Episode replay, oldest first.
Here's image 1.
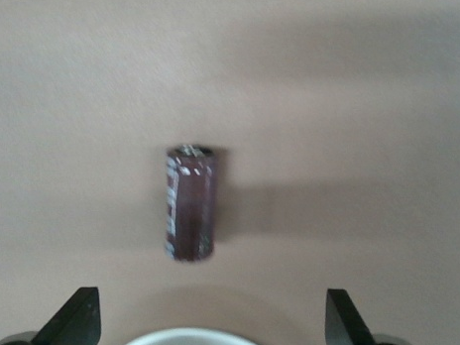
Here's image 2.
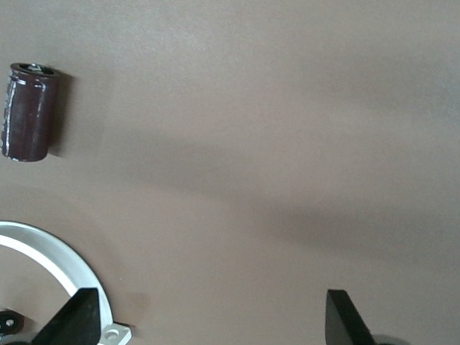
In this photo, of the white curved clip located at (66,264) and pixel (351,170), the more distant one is the white curved clip located at (66,264).
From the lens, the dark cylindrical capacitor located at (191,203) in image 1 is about 8.3 in away.
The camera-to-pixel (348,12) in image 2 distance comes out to 8.8 in.
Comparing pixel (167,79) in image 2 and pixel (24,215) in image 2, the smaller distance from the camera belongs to pixel (167,79) in image 2.
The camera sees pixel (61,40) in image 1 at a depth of 8.6 in.
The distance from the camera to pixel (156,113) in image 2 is 10.3 in.
